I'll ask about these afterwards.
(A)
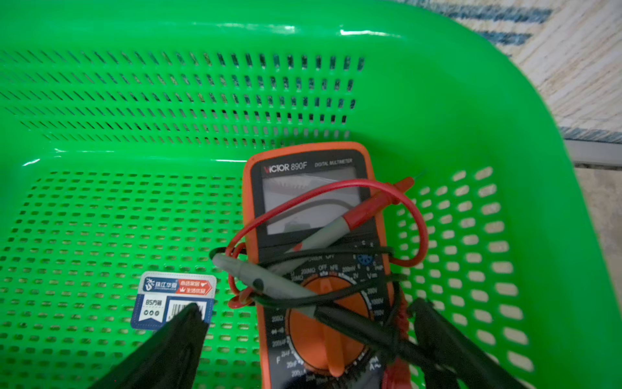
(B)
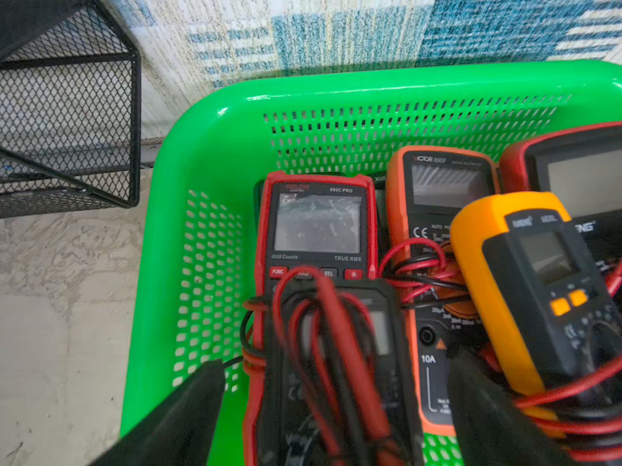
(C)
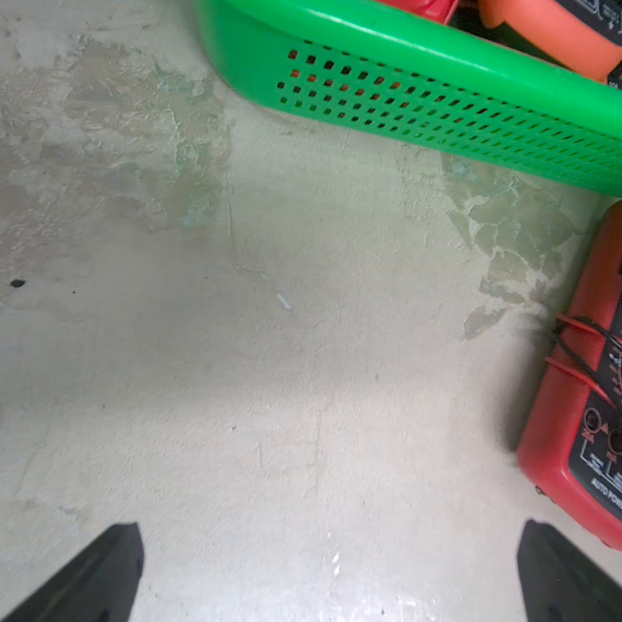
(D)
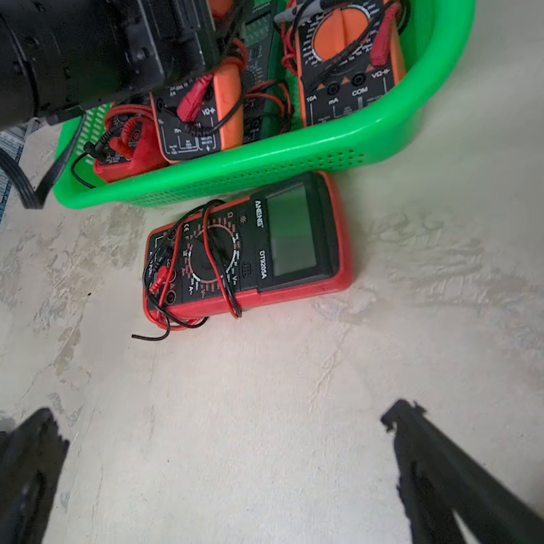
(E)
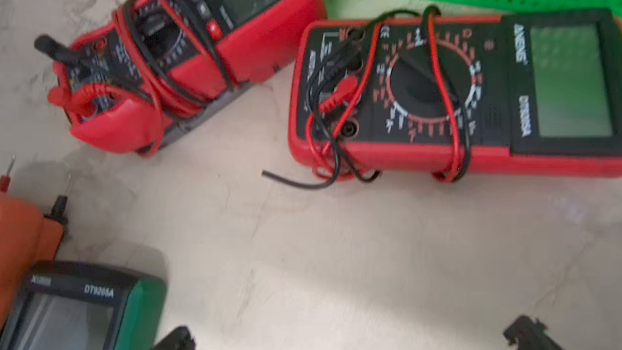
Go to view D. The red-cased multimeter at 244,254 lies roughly 7.3 in from the fingertips.
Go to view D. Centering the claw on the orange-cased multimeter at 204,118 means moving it 0.6 in to the left and 1.8 in up.
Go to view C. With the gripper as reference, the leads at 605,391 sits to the right.
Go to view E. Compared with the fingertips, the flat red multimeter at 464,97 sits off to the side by 2.3 in to the right.
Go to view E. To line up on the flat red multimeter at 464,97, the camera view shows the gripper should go up.
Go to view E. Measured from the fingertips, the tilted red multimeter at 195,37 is 7.4 in away.
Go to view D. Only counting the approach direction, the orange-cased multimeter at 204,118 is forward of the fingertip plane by 7.8 in.
